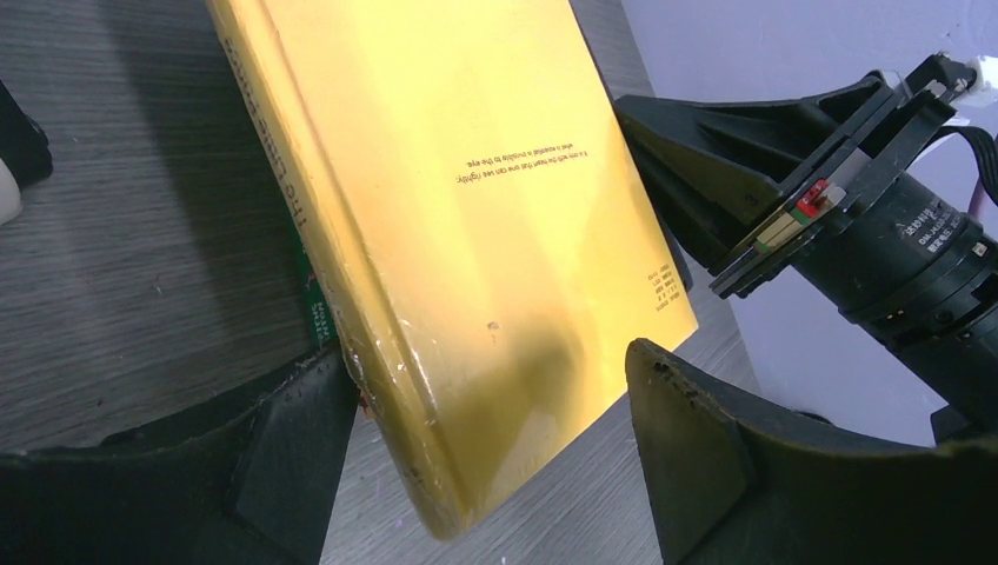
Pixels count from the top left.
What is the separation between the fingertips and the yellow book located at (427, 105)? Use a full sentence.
The yellow book lies roughly 7.1 cm from the fingertips.

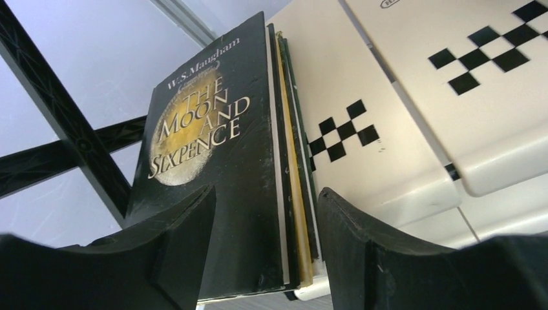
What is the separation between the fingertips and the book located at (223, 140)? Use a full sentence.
The book located at (223, 140) lies roughly 6.1 cm from the fingertips.

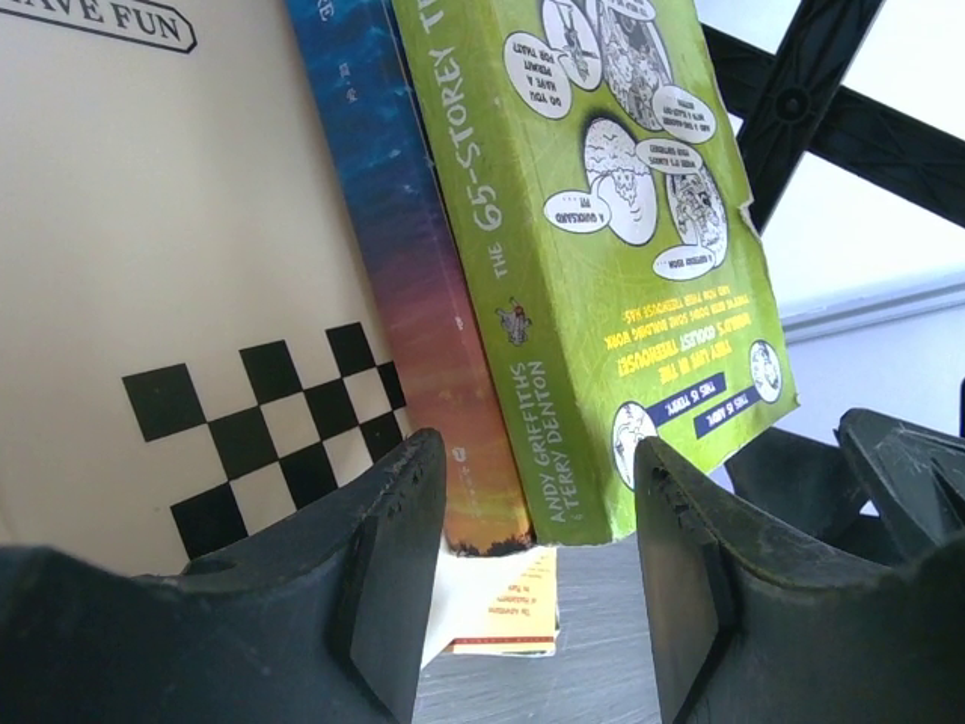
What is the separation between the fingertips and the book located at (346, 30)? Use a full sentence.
The book located at (346, 30) lies roughly 10.7 cm from the fingertips.

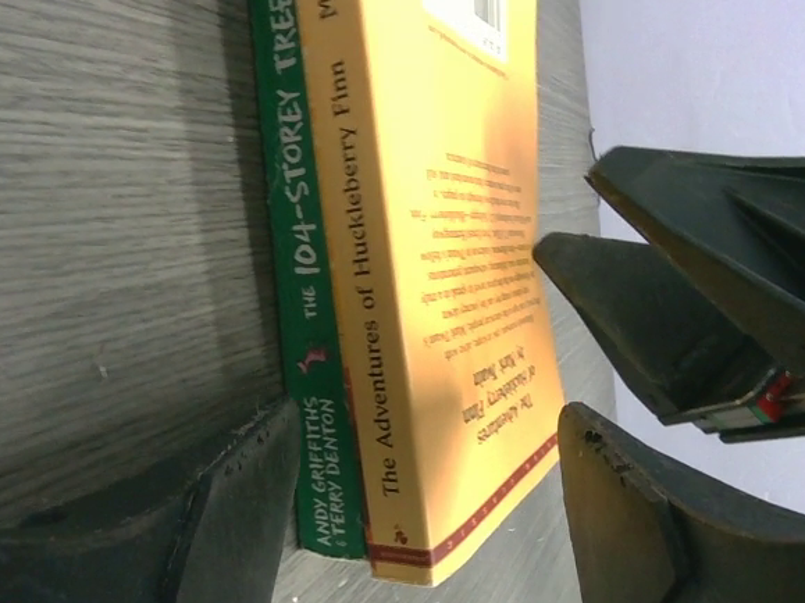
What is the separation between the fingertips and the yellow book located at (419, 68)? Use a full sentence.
The yellow book lies roughly 8.2 cm from the fingertips.

